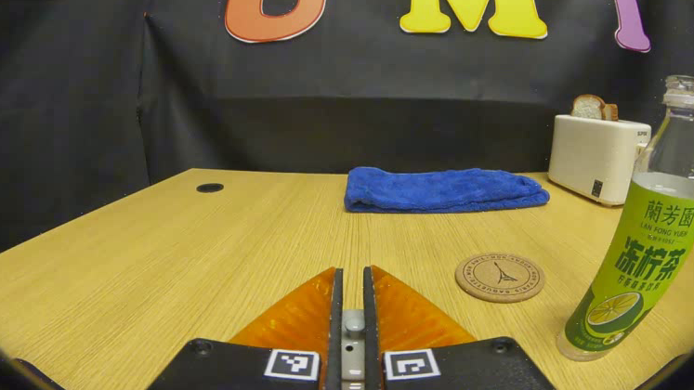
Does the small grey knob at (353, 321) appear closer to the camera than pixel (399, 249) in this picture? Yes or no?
Yes

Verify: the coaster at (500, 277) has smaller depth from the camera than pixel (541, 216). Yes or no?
Yes

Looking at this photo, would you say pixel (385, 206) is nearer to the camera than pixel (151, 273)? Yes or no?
No

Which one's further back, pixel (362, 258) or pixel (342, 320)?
Pixel (362, 258)

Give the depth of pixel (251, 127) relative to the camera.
63.3 cm

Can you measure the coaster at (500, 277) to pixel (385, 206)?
21.0 cm

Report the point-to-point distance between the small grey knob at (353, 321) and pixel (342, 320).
0.4 cm

